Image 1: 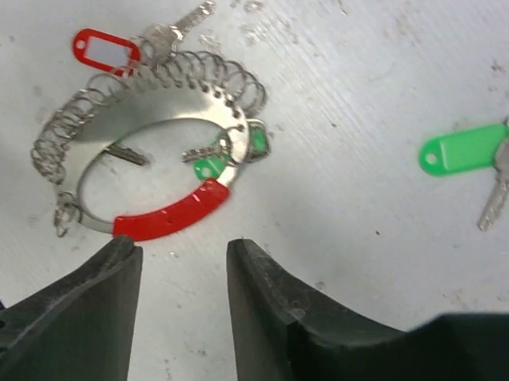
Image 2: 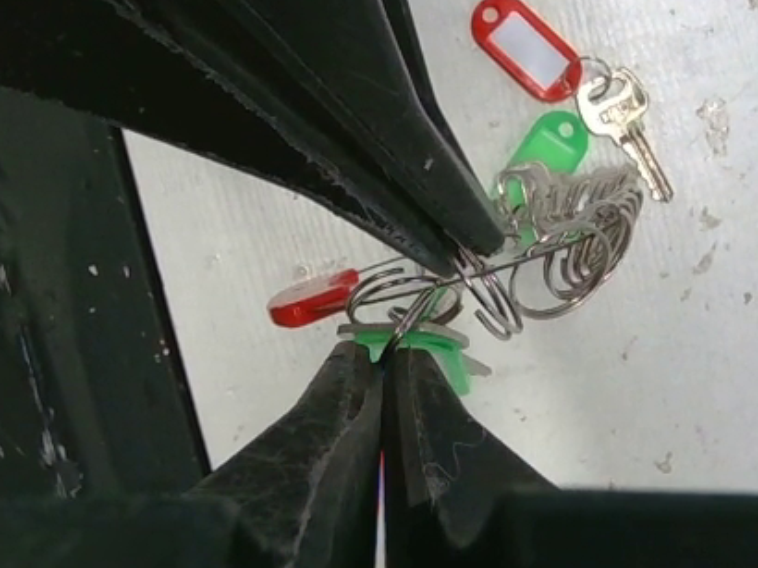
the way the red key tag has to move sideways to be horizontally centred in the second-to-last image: right.
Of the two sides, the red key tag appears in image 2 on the right.
